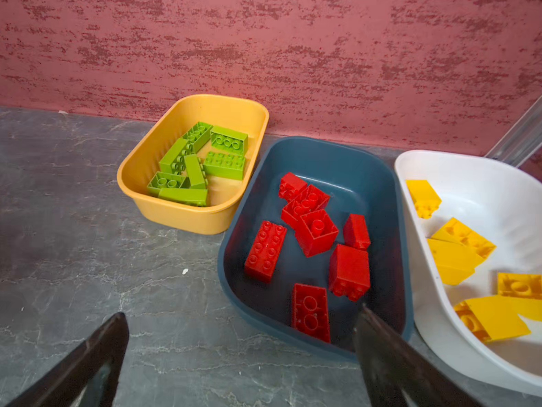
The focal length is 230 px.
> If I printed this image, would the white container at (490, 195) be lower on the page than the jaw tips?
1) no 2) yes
1
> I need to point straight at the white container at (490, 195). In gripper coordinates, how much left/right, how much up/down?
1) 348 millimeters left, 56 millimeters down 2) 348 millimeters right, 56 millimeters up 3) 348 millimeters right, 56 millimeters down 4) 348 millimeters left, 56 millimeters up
3
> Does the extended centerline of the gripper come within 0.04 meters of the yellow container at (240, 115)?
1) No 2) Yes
2
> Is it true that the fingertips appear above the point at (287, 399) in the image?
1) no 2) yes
2
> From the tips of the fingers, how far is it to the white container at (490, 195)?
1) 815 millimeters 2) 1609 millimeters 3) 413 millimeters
3
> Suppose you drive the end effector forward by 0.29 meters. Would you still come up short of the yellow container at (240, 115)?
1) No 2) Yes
2
